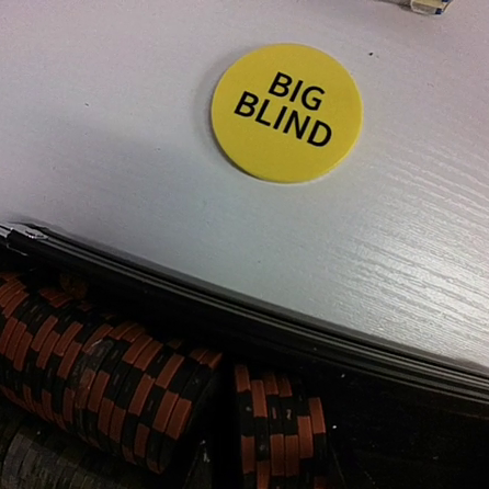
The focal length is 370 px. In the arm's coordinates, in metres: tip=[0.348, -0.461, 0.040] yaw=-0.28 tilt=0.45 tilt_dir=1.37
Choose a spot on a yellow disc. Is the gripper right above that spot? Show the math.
Yellow disc: at (287, 101)
Spot straight below the gripper: (264, 450)
Gap right in the image ≈ 0.007 m
Gap up in the image ≈ 0.104 m
Image right, in the arm's axes = (cos(yaw), sin(yaw)) = (cos(-0.28), sin(-0.28)) = (0.961, -0.276)
Image up, in the arm's axes = (-sin(yaw), cos(yaw)) = (0.276, 0.961)
Move = gap right × image right + gap up × image up = 0.007 × (0.961, -0.276) + 0.104 × (0.276, 0.961) = (0.035, 0.098) m
Target = tip + move = (0.348, -0.461) + (0.035, 0.098) = (0.383, -0.363) m
Distance to move = √(0.035² + 0.098²) = 0.104 m
Lined up (within 0.02 m)? 0.104 ≥ 0.02, so no
